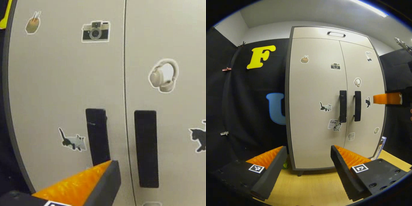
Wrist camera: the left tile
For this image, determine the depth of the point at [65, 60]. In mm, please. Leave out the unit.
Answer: 324
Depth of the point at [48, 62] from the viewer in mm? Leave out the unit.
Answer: 339
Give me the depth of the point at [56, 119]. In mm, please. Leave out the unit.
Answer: 354
